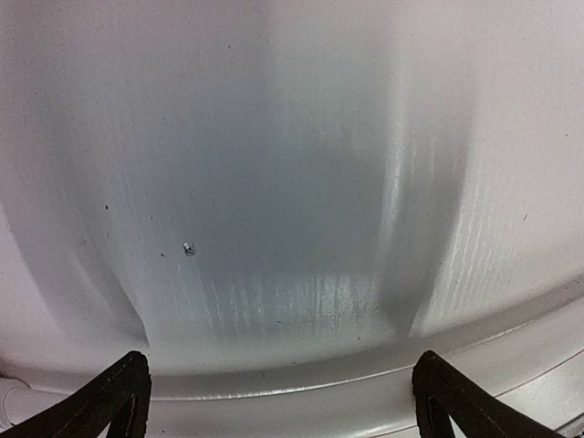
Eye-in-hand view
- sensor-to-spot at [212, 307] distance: 9 cm
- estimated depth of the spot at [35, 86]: 6 cm
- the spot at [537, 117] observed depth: 7 cm
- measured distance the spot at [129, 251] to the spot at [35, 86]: 6 cm
